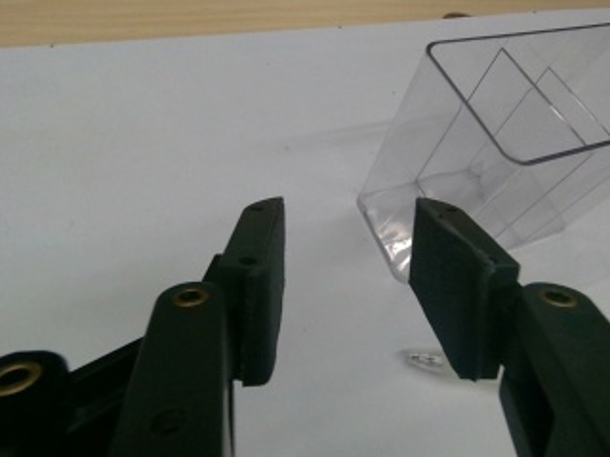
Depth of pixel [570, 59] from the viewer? It's 0.190m away.
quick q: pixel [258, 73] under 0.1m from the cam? Nope.
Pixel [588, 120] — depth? Approximately 0.209m.
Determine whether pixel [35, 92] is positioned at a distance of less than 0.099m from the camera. Nope.
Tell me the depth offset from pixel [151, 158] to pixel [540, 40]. I'd say -0.061m.
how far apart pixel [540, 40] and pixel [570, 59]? Somewhere around 0.032m.
